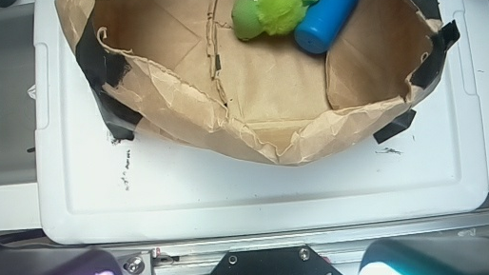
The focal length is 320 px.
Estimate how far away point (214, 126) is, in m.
0.157
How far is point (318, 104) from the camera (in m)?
0.281
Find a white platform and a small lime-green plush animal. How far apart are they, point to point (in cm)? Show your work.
White platform: pixel (146, 188), depth ≈ 27.9 cm
Small lime-green plush animal: pixel (273, 8), depth ≈ 24.9 cm
Offset in the image plane ≈ 18.4 cm
Depth offset = 27.9 - 24.9 = 3.0 cm
Distance = √(offset in the image plane² + depth offset²) = √(18.4² + 3.0²) = 18.6 cm
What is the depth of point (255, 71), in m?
0.284
